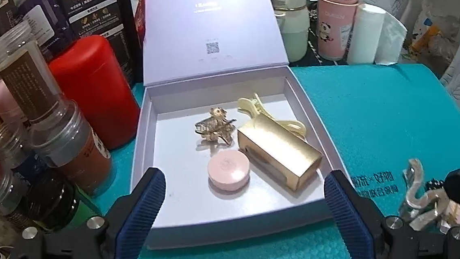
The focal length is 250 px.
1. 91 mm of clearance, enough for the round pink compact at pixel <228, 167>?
yes
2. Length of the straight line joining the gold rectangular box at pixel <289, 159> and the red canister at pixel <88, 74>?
about 261 mm
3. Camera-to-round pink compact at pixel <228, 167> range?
about 283 mm
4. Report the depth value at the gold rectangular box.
about 269 mm
